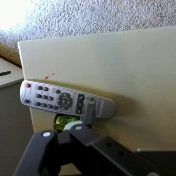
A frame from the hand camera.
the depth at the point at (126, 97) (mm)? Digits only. 315
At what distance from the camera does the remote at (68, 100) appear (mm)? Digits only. 300
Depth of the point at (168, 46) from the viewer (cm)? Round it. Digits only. 29
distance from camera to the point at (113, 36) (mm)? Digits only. 296
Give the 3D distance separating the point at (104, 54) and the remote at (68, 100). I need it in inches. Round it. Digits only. 4
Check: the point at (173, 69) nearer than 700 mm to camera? Yes.
